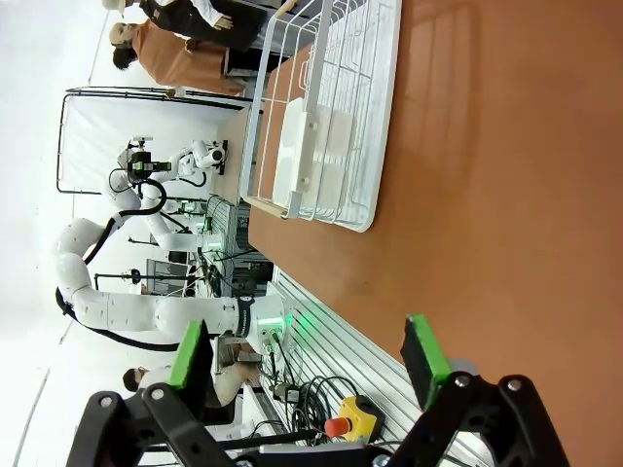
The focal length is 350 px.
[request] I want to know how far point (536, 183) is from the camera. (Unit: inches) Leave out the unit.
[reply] 11.7
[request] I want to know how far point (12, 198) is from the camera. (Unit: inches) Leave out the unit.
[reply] 113.5
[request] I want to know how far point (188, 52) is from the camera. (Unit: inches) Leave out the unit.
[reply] 79.1
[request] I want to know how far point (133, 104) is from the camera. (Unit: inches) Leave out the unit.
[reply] 127.4
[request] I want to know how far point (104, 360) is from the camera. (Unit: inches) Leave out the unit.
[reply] 129.8
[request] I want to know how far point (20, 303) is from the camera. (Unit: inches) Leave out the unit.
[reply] 122.0
